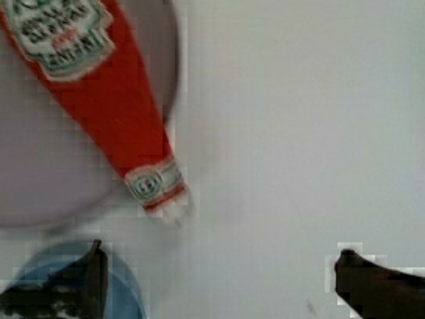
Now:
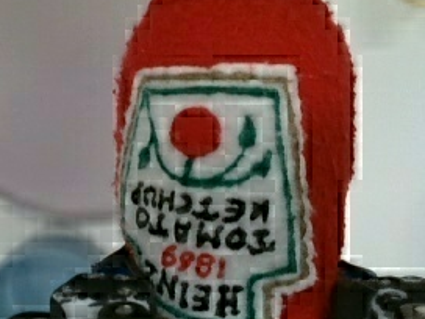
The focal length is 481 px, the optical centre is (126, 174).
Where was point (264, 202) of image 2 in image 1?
moved
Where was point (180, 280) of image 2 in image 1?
moved
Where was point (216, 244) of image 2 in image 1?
moved
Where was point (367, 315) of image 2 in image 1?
on the gripper
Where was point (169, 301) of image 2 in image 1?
moved
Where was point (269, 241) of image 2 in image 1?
moved
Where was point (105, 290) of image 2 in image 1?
on the gripper
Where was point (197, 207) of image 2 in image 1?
moved
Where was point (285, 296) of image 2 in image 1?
moved
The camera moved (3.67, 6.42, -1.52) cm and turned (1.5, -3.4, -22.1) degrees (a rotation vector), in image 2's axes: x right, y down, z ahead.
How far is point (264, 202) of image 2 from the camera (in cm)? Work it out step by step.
Match in image 1: it moved, so can't triangulate
Estimated depth ≈ 11.4 cm
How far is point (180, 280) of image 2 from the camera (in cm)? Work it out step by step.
Match in image 1: it moved, so can't triangulate
Estimated depth ≈ 12.1 cm
